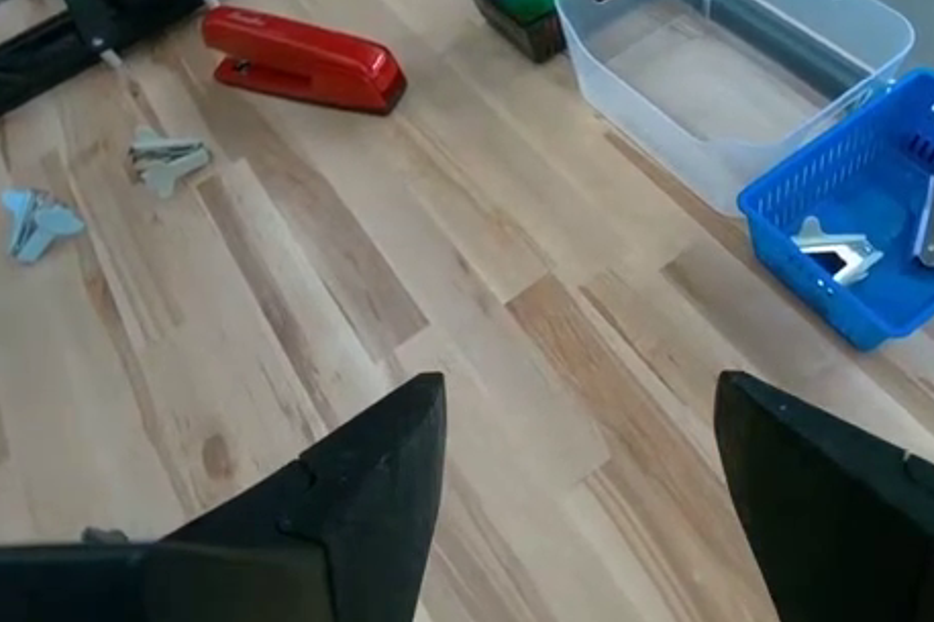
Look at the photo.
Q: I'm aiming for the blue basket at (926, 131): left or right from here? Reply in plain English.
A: Compared with the jaws, the blue basket is off to the right.
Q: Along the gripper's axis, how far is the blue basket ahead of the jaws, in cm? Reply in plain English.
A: The along-axis distance from the fingertips to the blue basket works out to 32.2 cm.
